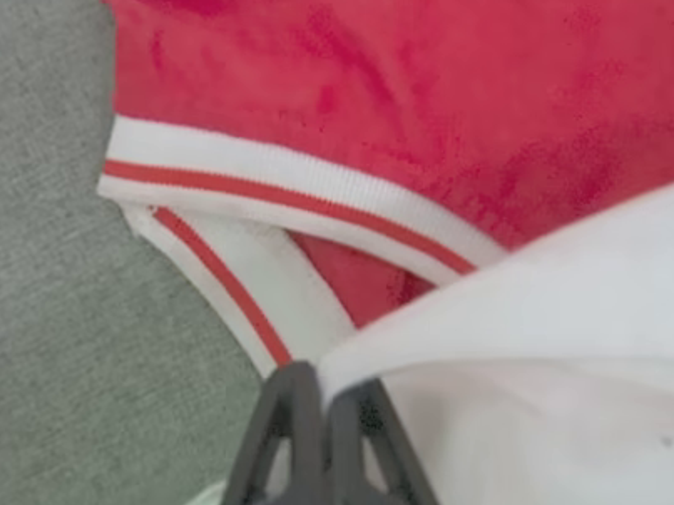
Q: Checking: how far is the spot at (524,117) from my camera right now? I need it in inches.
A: I'd say 7.1 in.
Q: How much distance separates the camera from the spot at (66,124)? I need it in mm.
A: The camera is 198 mm from the spot at (66,124).
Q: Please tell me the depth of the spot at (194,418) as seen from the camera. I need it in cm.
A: 17.7 cm from the camera.
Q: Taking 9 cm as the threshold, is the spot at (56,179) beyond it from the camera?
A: yes
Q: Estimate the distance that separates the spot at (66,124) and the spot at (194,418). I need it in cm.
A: Straight line: 7.8 cm.
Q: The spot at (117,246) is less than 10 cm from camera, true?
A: no
